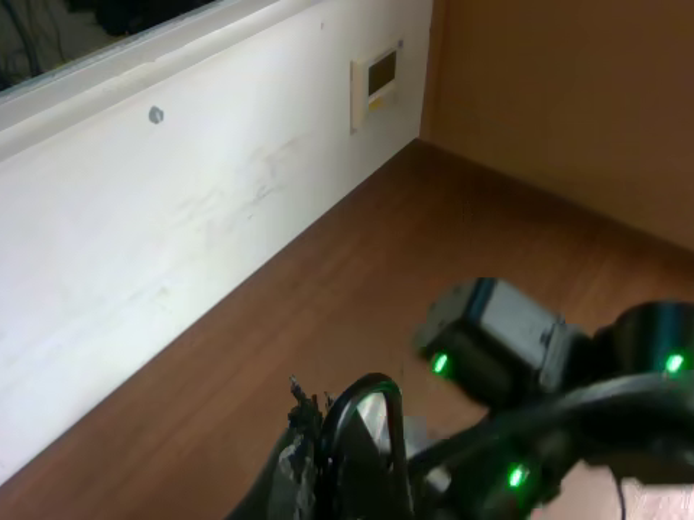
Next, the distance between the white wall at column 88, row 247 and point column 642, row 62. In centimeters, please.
83 cm
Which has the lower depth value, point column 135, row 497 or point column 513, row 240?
point column 135, row 497
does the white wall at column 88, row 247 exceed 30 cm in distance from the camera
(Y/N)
Y
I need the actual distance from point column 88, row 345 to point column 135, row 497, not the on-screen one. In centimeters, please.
19 cm
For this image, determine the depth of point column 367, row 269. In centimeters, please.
80 cm
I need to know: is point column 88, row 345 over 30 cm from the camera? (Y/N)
Y
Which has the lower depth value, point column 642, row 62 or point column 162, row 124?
point column 162, row 124
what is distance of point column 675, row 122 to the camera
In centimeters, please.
75 cm
